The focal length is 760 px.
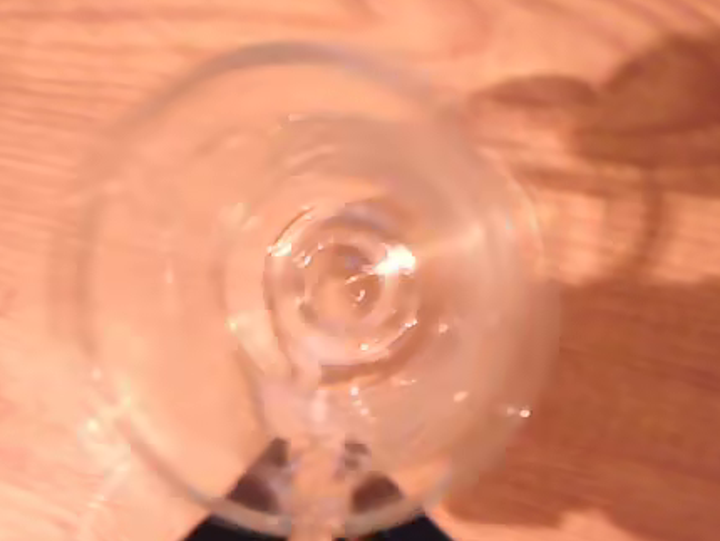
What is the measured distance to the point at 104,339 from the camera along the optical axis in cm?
21.6

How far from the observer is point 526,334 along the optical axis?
0.685ft

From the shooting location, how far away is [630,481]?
0.207 m

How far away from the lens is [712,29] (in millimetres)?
209

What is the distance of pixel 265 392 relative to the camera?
0.211 meters

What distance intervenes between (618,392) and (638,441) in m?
0.014

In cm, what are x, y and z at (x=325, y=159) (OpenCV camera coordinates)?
(-0.9, -3.0, 21.0)

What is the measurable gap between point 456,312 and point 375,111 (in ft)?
0.195

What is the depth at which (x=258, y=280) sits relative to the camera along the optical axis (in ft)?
0.688

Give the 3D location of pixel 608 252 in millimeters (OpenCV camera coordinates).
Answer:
(66, -5, 209)

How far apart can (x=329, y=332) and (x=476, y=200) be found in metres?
0.053

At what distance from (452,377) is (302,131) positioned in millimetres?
79

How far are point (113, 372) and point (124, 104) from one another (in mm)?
78

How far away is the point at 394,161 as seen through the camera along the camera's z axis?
20.9 cm

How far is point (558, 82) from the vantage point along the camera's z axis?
21.2 cm

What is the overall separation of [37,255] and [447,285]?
0.392ft

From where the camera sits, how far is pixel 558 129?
0.693 feet

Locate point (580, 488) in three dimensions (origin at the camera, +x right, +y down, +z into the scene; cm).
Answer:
(5.9, 5.9, 20.8)
